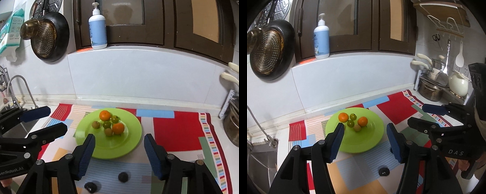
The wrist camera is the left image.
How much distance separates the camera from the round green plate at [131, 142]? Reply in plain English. In this image, the depth of the round green plate at [131, 142] is roughly 11.3 in.
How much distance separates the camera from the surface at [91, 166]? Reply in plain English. In this image, the depth of the surface at [91, 166] is roughly 9.3 in.
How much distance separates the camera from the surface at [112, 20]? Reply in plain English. In this image, the depth of the surface at [112, 20] is roughly 13.6 in.
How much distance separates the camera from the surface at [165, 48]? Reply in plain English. In this image, the depth of the surface at [165, 48] is roughly 13.6 in.
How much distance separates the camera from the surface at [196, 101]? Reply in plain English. In this image, the depth of the surface at [196, 101] is roughly 14.6 in.
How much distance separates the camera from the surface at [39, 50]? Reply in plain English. In this image, the depth of the surface at [39, 50] is roughly 12.5 in.
